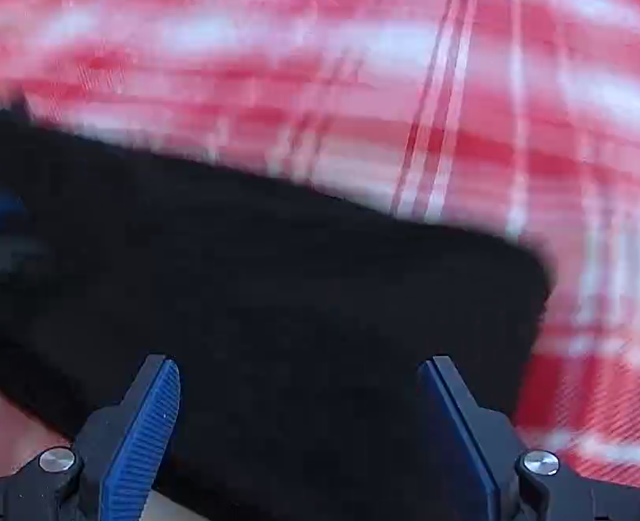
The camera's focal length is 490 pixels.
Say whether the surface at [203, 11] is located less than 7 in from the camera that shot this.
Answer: no
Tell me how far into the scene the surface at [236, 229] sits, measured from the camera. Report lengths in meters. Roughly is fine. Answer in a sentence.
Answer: The surface at [236, 229] lies at roughly 0.22 m from the camera.
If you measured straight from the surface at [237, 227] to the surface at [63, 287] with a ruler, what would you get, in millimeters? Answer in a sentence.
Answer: Measured point to point, the surface at [237, 227] and the surface at [63, 287] are 91 mm apart.
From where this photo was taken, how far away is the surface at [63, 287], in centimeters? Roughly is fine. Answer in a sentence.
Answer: The depth of the surface at [63, 287] is 21 cm.
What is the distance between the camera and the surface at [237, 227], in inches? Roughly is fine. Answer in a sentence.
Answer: The depth of the surface at [237, 227] is 9 in.
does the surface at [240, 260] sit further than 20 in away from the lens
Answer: no
